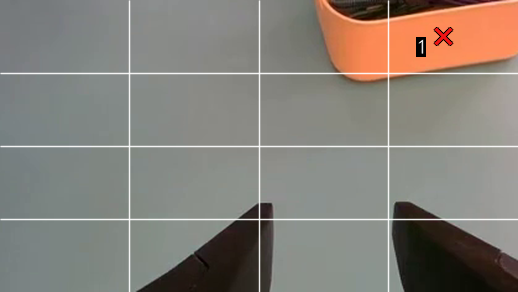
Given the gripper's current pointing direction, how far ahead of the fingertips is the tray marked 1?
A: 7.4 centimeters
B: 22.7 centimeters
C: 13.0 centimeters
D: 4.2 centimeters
B: 22.7 centimeters
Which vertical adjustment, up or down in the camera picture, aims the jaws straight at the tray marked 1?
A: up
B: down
A: up
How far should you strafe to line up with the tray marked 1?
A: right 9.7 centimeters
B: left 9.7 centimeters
A: right 9.7 centimeters
